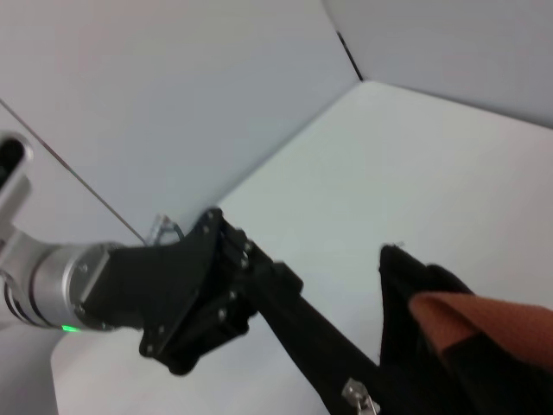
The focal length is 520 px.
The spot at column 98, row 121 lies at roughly 654mm from the camera.
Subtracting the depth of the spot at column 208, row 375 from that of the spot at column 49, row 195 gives 131mm.
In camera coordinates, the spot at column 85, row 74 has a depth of 627mm.
